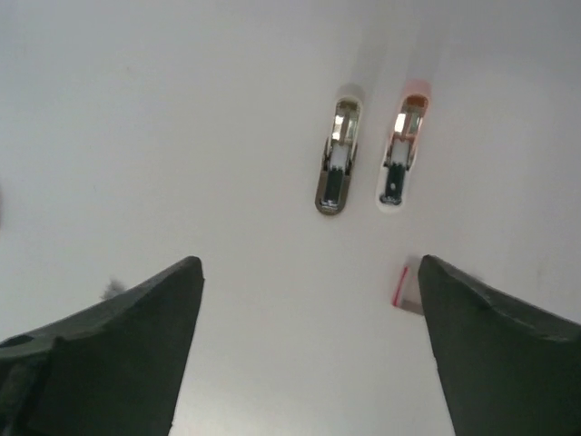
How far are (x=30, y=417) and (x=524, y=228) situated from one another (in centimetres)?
36.1

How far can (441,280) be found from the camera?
0.12 m

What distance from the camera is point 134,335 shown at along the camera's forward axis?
9.4cm

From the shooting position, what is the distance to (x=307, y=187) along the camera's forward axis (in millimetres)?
349

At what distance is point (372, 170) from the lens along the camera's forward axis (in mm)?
343

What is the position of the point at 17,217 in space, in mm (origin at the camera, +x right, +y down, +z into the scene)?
(-254, 0, 378)

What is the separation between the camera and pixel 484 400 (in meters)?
0.09

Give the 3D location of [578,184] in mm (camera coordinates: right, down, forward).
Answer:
(252, -29, 323)

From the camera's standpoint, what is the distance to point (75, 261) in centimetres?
37.1

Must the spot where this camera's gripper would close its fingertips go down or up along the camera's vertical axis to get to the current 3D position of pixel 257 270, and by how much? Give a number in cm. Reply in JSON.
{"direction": "down", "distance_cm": 2.9}

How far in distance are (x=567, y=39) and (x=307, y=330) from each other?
1.137ft

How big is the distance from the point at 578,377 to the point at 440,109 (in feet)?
1.04

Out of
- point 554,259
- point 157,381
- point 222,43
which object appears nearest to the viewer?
point 157,381

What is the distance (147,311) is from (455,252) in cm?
29.4

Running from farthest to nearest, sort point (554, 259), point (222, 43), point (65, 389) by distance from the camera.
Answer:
1. point (222, 43)
2. point (554, 259)
3. point (65, 389)

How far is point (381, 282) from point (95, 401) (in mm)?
288

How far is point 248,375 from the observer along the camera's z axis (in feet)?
1.15

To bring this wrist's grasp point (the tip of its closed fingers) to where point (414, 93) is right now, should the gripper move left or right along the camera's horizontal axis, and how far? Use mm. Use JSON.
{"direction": "right", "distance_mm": 83}

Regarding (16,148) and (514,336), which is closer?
(514,336)

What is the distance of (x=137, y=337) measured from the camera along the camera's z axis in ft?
0.31

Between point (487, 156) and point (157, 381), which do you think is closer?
point (157, 381)

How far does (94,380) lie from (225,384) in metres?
0.30

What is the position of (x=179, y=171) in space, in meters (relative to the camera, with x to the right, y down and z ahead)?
(-0.101, -0.043, 0.363)

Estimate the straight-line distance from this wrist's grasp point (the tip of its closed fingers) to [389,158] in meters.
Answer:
0.21

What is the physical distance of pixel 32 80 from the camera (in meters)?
0.38

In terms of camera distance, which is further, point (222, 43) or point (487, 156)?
point (222, 43)

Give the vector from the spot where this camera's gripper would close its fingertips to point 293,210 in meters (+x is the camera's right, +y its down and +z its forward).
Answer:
(-0.004, -0.024, 0.201)
